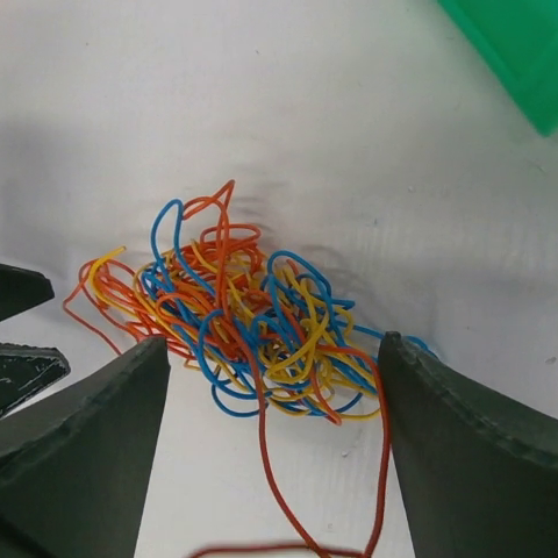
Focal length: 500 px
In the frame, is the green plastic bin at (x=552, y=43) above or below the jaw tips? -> In the frame, the green plastic bin at (x=552, y=43) is above the jaw tips.
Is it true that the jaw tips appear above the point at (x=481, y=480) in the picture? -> Yes.
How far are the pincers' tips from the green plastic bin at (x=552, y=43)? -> Measured from the fingertips, the green plastic bin at (x=552, y=43) is 10.7 centimeters away.
